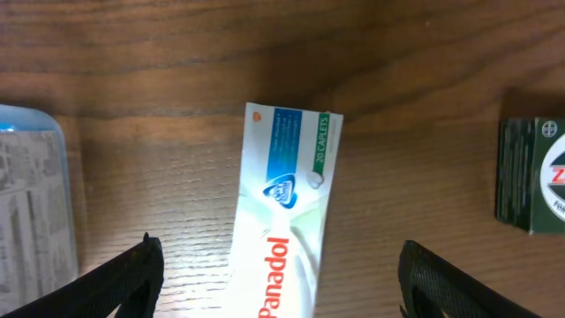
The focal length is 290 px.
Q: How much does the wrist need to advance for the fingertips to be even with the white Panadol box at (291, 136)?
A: 6.6cm
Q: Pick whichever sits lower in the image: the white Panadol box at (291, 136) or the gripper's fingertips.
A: the gripper's fingertips
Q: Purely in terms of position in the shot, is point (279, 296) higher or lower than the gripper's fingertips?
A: lower
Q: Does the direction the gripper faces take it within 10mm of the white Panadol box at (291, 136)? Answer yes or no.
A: no
